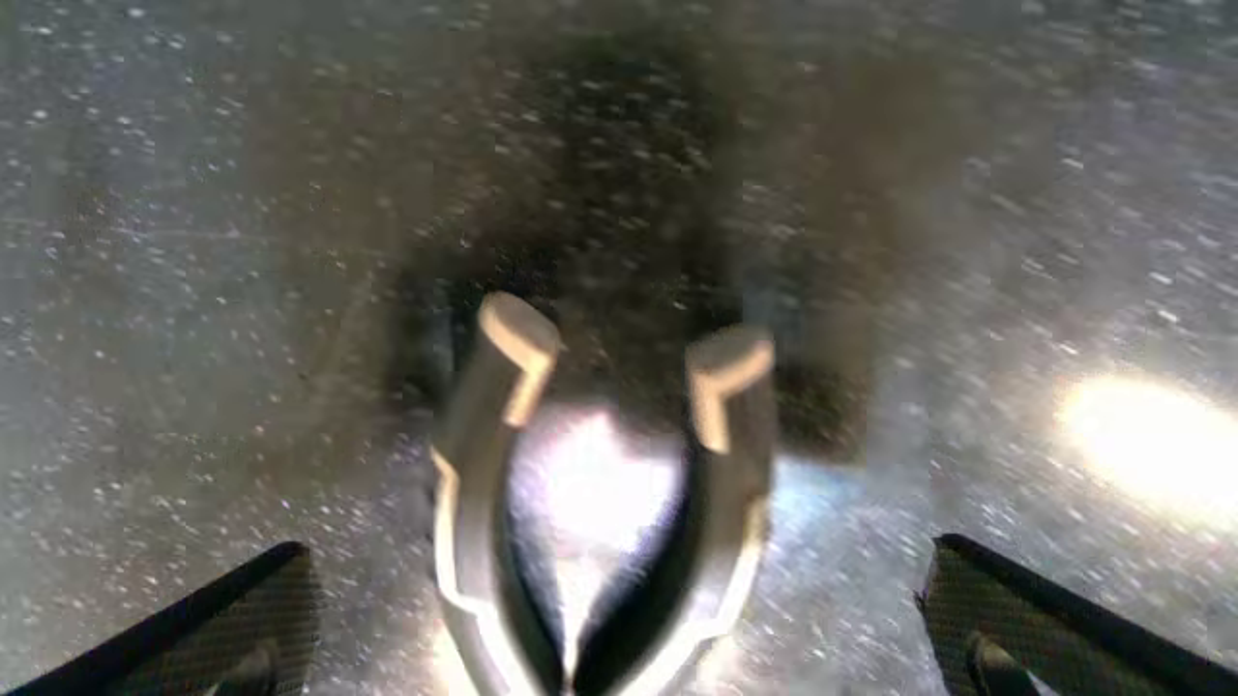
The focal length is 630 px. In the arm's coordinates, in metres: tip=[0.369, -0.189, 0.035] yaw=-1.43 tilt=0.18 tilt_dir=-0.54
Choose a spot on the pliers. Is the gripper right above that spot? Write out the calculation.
Pliers: pixel (681, 609)
Where the gripper would land: (601, 500)
Gap right in the image ≈ 0.013 m
Gap up in the image ≈ -0.013 m
Image right, in the arm's axes = (cos(yaw), sin(yaw)) = (cos(-1.43), sin(-1.43)) = (0.140, -0.990)
Image up, in the arm's axes = (-sin(yaw), cos(yaw)) = (0.990, 0.140)
Move = gap right × image right + gap up × image up = 0.013 × (0.140, -0.990) + (-0.013) × (0.990, 0.140) = (-0.011, -0.015) m
Goal = tip + move = (0.369, -0.189) + (-0.011, -0.015) = (0.358, -0.204) m
Distance to move = √((-0.011)² + (-0.015)²) = 0.019 m
Lined up (within 0.02 m)? 0.019 < 0.02, so yes
